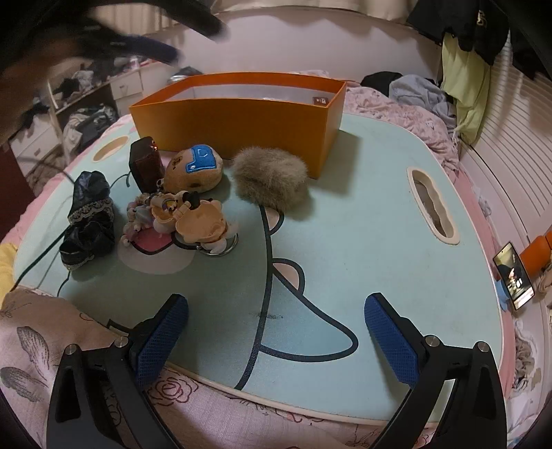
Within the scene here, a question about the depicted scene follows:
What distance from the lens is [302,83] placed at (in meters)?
0.22

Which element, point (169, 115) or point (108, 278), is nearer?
point (108, 278)

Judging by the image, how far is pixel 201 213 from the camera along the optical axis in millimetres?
135

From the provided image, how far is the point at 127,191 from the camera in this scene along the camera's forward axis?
19.2 cm

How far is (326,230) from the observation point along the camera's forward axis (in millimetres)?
153

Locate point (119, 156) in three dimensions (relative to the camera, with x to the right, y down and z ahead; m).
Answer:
(-0.241, -0.117, 0.250)

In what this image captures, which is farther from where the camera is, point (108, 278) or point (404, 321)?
point (108, 278)

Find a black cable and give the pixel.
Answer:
(44, 254)

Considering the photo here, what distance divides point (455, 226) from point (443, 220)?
0.02 metres

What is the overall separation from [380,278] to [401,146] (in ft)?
0.68

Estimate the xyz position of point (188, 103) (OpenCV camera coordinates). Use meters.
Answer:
(-0.078, -0.116, 0.156)

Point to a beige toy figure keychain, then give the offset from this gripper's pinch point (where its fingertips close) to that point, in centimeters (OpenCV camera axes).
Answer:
(193, 217), offset (-5.5, -4.6, 0.4)

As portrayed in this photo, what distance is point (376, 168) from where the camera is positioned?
203 millimetres

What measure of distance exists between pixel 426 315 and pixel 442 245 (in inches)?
2.77

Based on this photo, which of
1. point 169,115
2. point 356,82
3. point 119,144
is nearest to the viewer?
point 169,115

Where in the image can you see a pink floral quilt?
[41, 345]

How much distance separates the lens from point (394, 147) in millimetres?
232

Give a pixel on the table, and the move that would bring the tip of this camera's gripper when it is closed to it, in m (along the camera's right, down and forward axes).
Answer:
(379, 241), offset (0.077, -0.029, 0.016)

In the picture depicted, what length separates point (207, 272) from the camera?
13.3 cm

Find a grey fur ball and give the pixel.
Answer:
[271,178]

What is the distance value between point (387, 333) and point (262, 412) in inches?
2.93

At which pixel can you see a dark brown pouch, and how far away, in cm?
[147,164], 15.3 cm

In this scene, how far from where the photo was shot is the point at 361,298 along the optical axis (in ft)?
0.39
